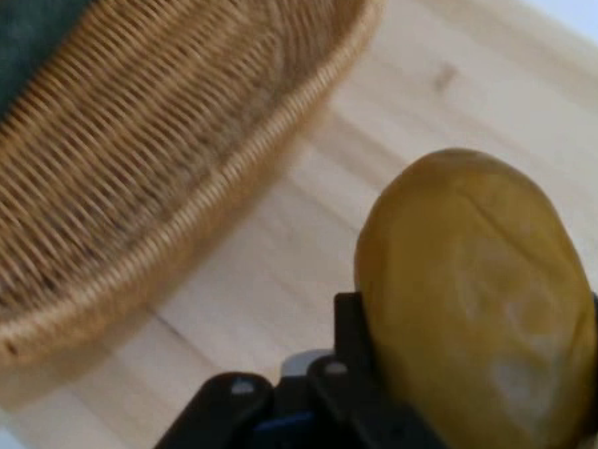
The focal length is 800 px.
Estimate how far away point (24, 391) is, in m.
0.33
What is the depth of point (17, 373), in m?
0.34
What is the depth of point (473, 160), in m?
0.17
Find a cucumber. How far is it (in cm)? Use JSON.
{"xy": [11, 35], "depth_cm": 35.3}
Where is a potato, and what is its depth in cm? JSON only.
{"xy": [477, 303], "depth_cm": 14.9}
